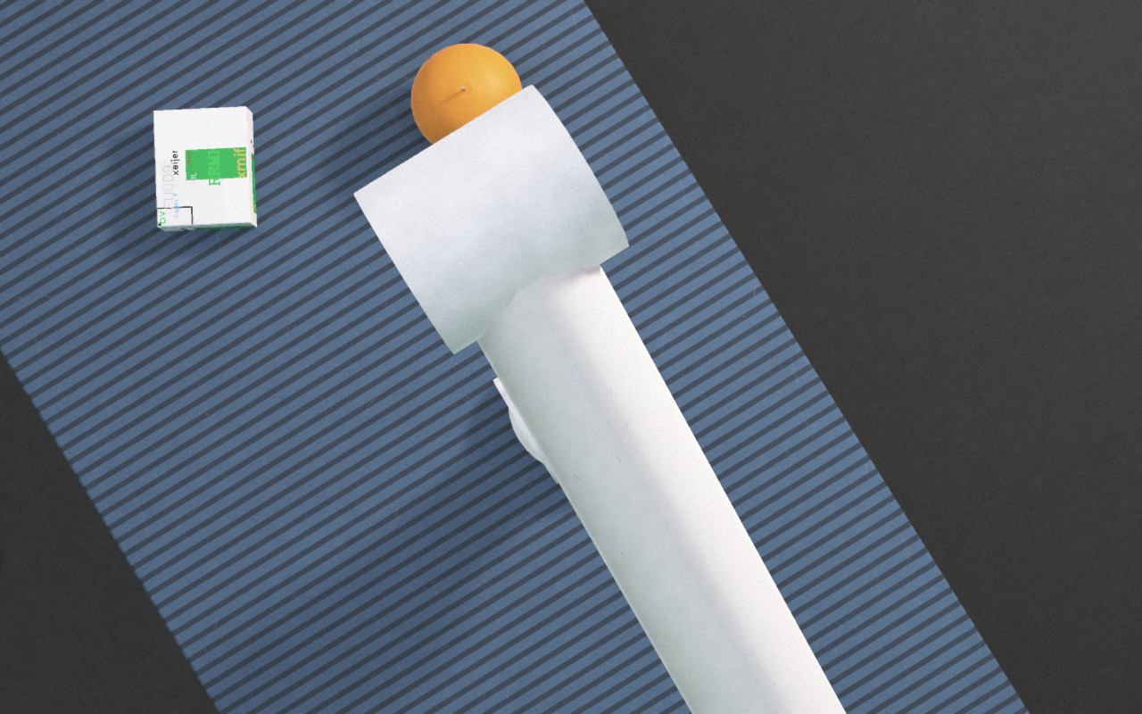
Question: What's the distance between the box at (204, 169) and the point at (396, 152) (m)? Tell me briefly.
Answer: Roughly 0.14 m in a straight line.

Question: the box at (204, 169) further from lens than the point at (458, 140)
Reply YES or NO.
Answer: YES

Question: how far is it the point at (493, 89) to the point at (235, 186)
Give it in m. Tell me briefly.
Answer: Around 0.21 m, point to point.

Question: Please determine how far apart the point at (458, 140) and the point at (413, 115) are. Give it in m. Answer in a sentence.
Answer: I get 0.58 m.

